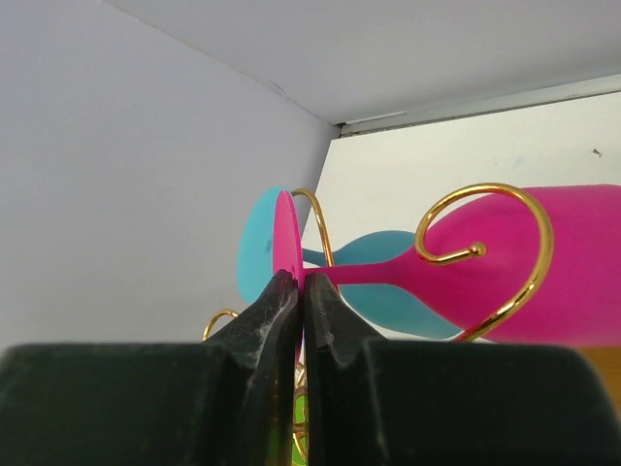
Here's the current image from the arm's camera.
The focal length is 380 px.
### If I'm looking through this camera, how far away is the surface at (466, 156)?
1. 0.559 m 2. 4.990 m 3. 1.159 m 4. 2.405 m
1

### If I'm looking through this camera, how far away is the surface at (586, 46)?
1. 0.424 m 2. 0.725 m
1

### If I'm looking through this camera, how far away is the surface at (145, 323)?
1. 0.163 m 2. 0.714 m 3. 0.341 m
2

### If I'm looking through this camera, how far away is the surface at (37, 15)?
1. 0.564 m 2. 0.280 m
1

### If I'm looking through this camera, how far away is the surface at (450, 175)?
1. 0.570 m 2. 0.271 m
1

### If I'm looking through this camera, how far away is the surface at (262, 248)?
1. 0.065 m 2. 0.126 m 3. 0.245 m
3

